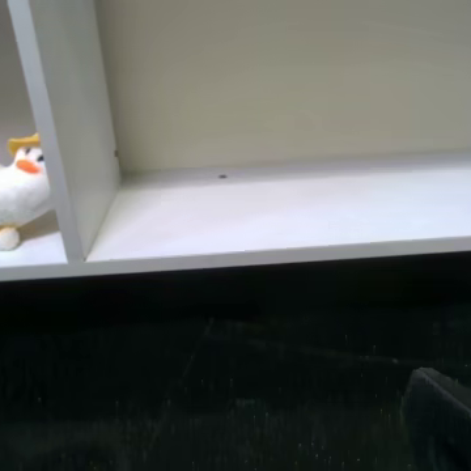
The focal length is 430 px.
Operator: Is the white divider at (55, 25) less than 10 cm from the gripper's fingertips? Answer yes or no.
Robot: no
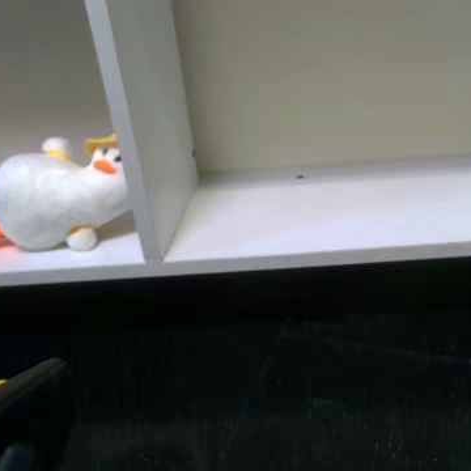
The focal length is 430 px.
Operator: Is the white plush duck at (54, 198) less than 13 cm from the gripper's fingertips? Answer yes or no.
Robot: no
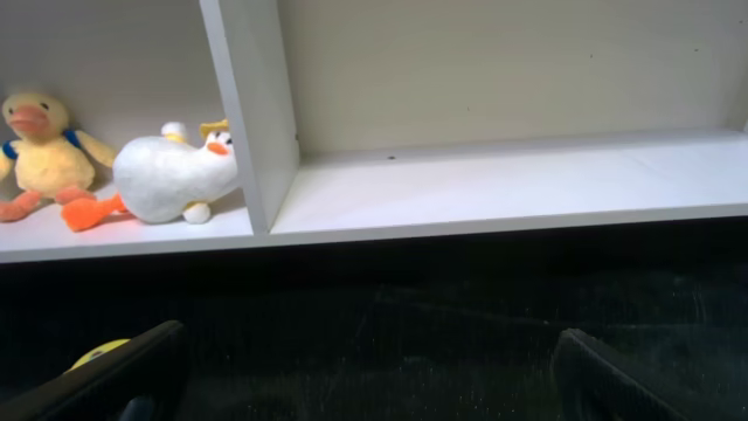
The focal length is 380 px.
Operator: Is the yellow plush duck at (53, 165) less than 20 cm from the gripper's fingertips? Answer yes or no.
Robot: no
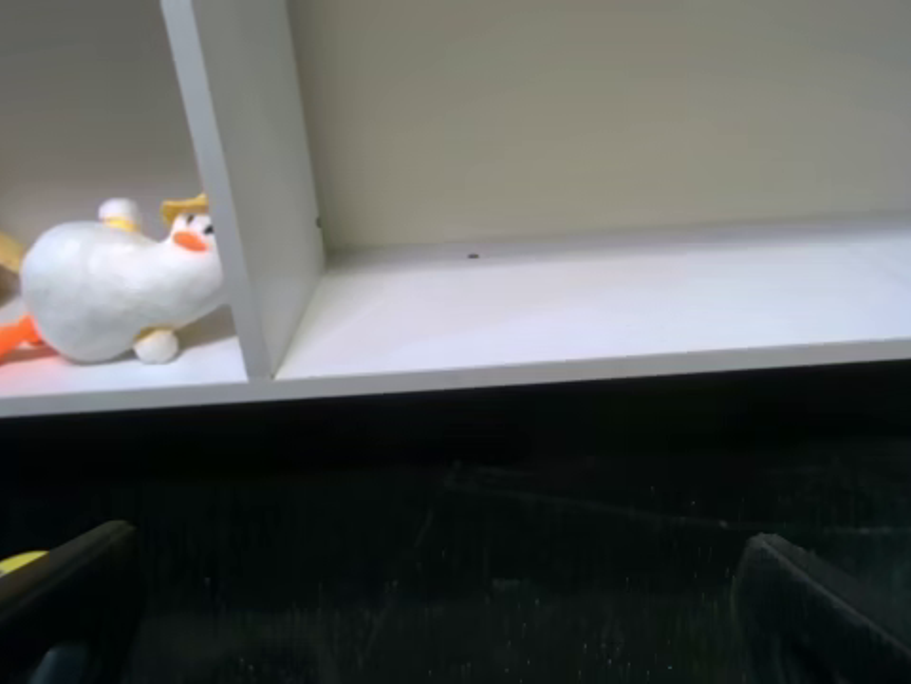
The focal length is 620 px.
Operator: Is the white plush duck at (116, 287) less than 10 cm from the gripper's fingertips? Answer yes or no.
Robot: no
